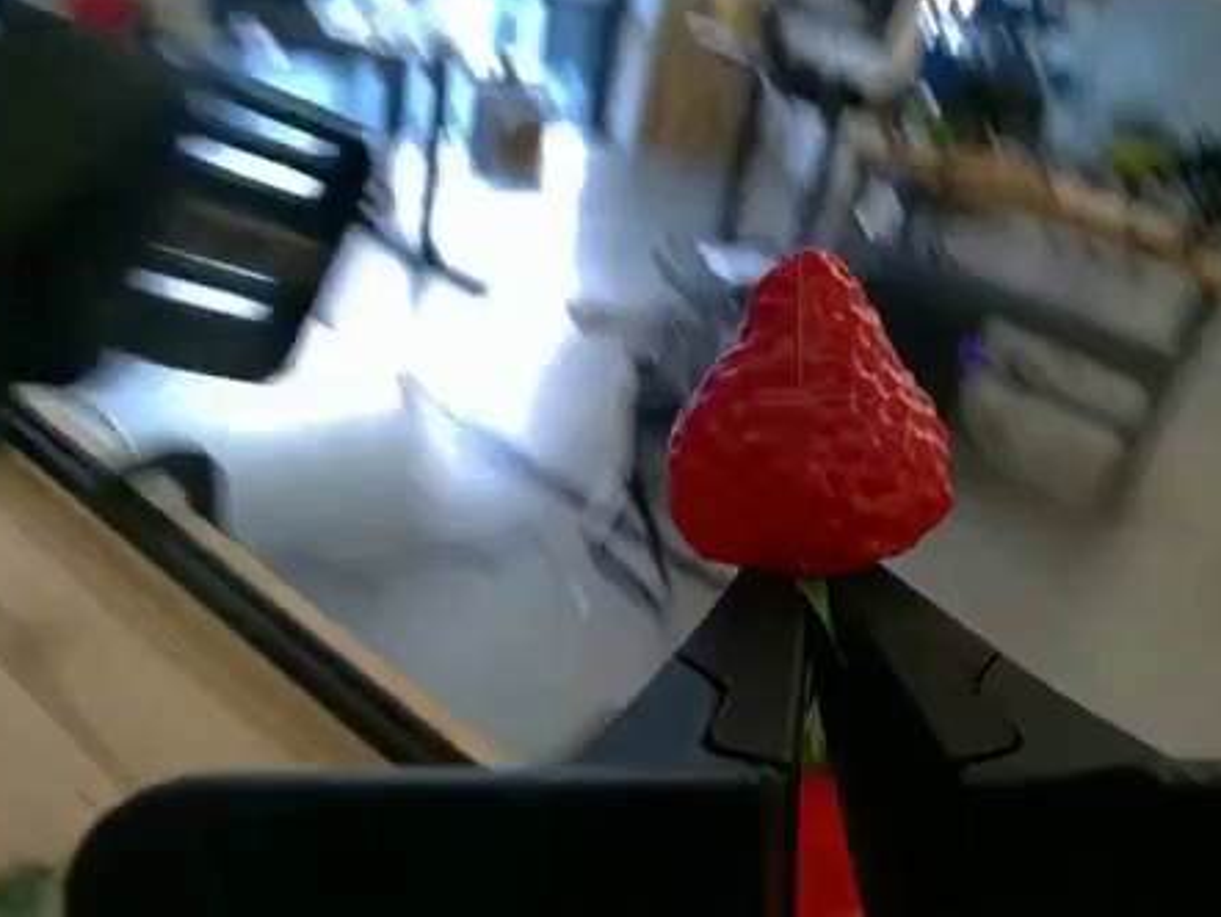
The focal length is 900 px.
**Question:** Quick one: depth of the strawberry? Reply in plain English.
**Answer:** In this image, the depth of the strawberry is roughly 0.094 metres.

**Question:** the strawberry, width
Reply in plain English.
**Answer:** To grasp the strawberry, the gripper must open about 0.032 metres.

